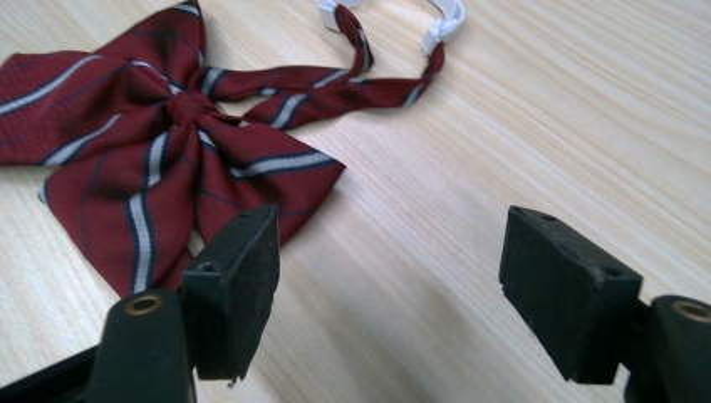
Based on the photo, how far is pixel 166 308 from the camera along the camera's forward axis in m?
0.061

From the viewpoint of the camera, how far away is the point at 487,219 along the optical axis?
5.50 inches

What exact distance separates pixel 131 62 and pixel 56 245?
0.082 meters

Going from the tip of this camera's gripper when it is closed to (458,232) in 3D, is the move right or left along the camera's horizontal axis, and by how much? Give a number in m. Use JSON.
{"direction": "right", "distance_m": 0.030}

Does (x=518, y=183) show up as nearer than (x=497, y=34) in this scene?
Yes

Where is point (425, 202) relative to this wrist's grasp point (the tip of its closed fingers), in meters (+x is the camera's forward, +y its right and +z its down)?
(0.030, 0.018, -0.006)

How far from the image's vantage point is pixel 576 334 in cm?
6.9

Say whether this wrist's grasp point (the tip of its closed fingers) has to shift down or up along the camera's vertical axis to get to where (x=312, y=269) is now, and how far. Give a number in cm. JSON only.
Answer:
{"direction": "down", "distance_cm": 1.8}

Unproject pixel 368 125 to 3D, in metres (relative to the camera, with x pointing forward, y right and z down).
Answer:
(0.156, 0.006, -0.033)

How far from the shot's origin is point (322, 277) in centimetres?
13.0

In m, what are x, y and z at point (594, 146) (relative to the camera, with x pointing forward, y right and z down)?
(0.156, 0.103, -0.023)

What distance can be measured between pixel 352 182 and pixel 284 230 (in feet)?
0.109

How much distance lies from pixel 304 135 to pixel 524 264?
10.0 centimetres

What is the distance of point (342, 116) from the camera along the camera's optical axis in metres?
0.158

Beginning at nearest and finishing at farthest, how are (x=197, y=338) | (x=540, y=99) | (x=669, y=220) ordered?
(x=197, y=338), (x=669, y=220), (x=540, y=99)

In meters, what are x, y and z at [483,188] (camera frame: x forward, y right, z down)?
(0.145, 0.051, -0.005)

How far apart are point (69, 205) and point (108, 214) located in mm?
13

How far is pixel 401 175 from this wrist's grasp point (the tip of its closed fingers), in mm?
40

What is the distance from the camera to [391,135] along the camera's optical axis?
154 mm

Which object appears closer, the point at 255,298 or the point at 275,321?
the point at 255,298

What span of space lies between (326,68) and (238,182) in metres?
0.066

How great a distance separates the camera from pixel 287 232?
13.3cm

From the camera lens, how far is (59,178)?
0.128m

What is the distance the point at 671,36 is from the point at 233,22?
0.724 feet

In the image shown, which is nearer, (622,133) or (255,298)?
(255,298)

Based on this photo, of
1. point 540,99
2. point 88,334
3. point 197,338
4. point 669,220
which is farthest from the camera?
point 540,99

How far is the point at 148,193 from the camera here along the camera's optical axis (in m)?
0.132
